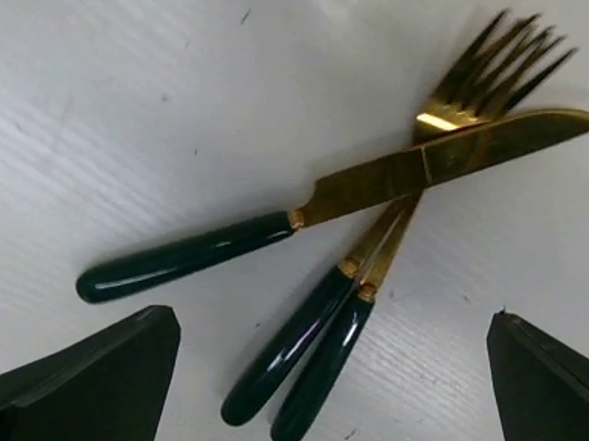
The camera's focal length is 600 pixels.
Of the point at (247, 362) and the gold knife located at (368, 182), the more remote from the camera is the point at (247, 362).
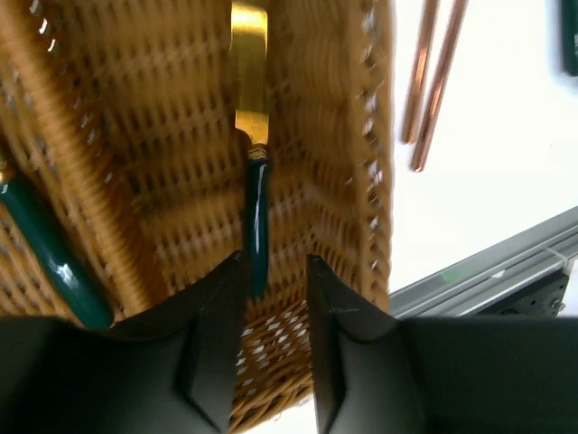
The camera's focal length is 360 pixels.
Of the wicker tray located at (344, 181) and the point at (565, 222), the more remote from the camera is the point at (565, 222).
